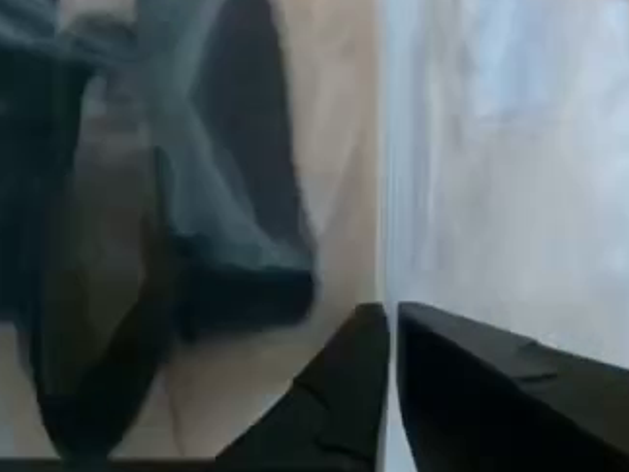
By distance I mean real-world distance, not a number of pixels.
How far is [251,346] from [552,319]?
0.068 metres

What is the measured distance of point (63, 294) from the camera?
9.5cm

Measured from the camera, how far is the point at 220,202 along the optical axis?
0.341 ft

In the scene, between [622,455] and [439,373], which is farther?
[439,373]

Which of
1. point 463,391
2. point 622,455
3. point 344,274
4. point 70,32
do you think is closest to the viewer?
point 622,455

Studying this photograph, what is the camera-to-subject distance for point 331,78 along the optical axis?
0.112 meters

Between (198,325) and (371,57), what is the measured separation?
5.7 cm

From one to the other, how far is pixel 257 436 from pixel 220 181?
0.051 m

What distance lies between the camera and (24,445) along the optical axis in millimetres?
94

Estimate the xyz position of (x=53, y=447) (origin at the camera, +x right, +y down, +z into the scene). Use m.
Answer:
(-0.039, 0.032, 0.096)

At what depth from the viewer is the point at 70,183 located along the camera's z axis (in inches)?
3.73

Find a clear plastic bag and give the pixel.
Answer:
[536, 119]

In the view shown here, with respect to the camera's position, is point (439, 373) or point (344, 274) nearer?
point (439, 373)

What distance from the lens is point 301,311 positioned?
111 mm

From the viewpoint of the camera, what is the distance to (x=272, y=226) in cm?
10.8

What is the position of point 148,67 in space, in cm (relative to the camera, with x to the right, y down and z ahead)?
(-2.6, -2.6, 9.8)

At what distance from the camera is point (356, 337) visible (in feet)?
0.291

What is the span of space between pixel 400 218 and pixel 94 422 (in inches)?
2.48
